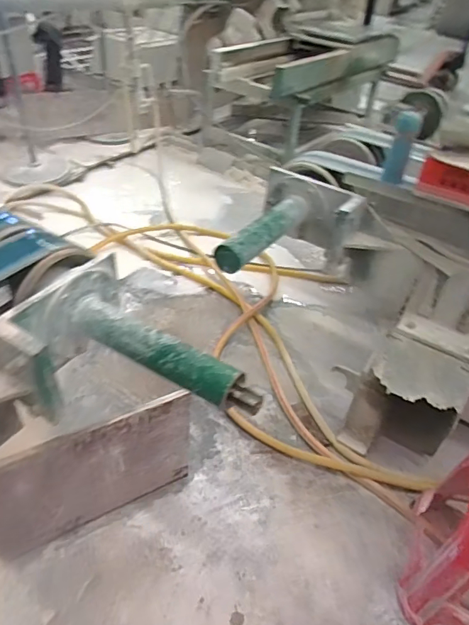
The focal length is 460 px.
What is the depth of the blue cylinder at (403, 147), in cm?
133.8
